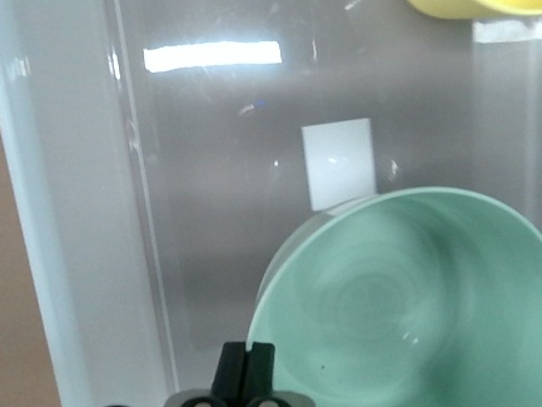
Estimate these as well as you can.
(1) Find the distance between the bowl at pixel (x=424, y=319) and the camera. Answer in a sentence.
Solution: The distance from the camera to the bowl at pixel (x=424, y=319) is 22.0 cm.
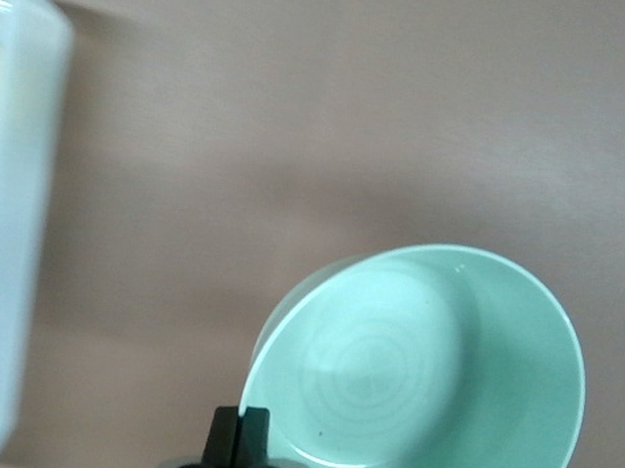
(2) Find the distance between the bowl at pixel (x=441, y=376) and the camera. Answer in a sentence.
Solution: The distance from the camera to the bowl at pixel (x=441, y=376) is 21.7 cm.
